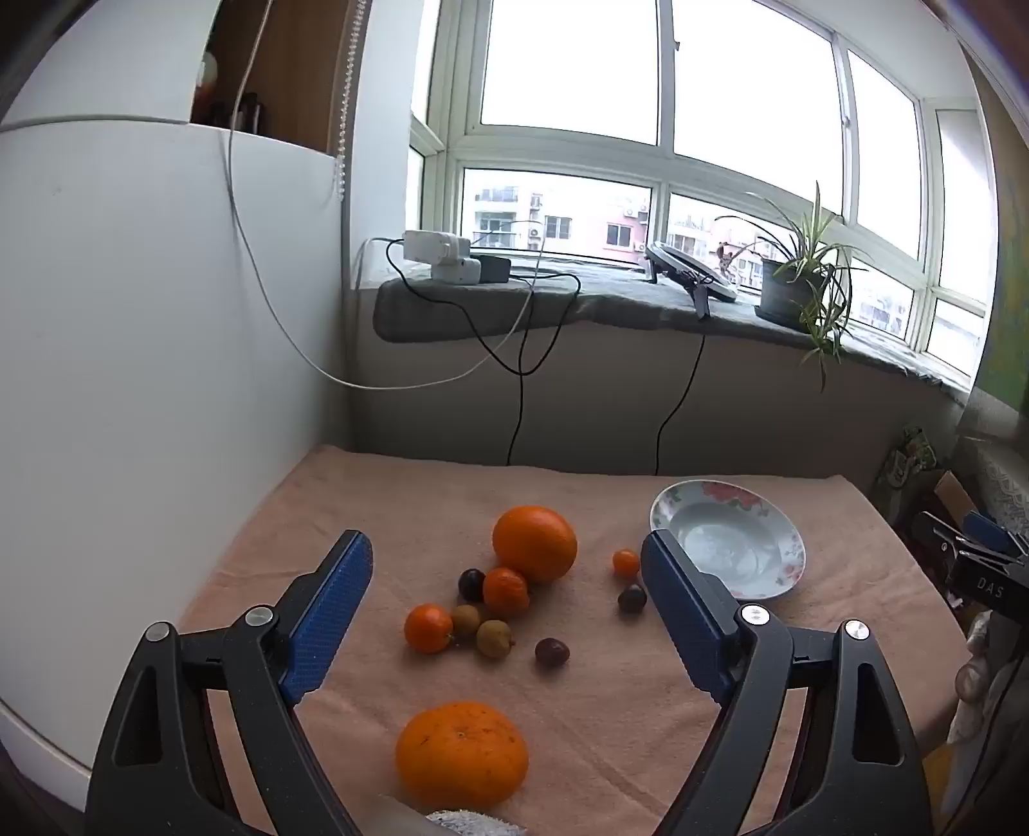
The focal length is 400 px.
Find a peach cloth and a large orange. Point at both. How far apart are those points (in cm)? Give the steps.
Peach cloth: pixel (616, 726), depth ≈ 20.2 cm
Large orange: pixel (534, 541), depth ≈ 30.3 cm
Difference in the image plane ≈ 12.3 cm
Depth difference = 30.3 - 20.2 = 10.1 cm
Distance = √(difference in the image plane² + depth difference²) = √(12.3² + 10.1²) = 15.9 cm
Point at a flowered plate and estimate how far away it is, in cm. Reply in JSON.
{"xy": [734, 535], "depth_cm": 37.1}
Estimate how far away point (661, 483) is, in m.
0.469
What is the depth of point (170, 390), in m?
0.221
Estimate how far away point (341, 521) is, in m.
0.372
